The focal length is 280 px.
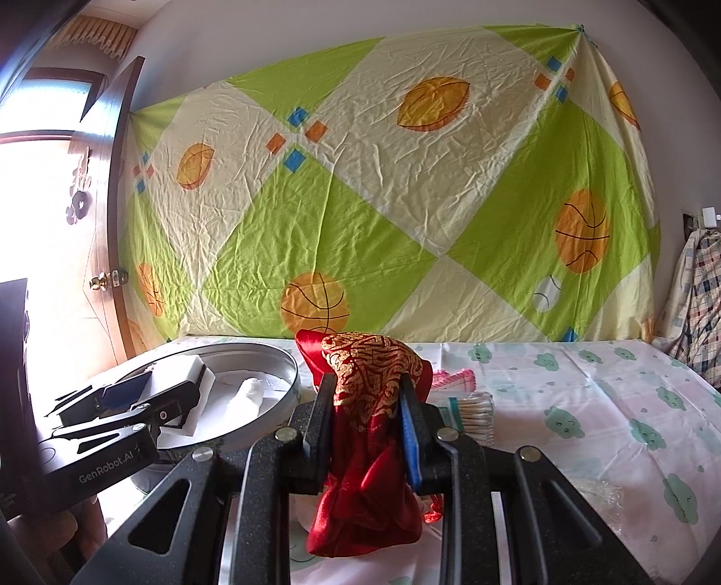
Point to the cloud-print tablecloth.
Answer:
(608,405)

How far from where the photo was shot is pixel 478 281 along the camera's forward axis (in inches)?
18.53

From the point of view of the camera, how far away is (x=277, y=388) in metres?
0.36

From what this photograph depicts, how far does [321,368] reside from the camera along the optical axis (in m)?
0.13

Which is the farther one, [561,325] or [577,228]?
[561,325]

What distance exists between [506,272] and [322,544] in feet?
1.63

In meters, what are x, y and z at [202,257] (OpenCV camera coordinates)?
(-0.384, -0.124, 0.569)

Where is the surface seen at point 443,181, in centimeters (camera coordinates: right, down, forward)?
(13.5, -21.8, 42.1)

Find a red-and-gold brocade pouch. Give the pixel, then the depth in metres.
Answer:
(370,432), 0.091 metres

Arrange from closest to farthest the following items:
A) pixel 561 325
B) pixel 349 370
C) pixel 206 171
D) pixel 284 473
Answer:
pixel 284 473 < pixel 349 370 < pixel 561 325 < pixel 206 171

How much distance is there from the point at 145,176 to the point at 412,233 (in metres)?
0.79

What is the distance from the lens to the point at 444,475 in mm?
64

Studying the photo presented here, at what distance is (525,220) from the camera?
41.6 cm

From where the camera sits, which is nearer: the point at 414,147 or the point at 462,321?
the point at 414,147

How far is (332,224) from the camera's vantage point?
1.578 feet

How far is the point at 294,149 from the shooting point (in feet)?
1.51

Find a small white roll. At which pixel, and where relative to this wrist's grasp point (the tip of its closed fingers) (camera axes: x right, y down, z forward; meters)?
(247, 396), offset (-0.137, 0.065, 0.163)

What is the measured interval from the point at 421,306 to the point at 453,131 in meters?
0.33

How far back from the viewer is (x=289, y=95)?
431 mm

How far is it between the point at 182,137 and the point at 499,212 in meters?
0.77
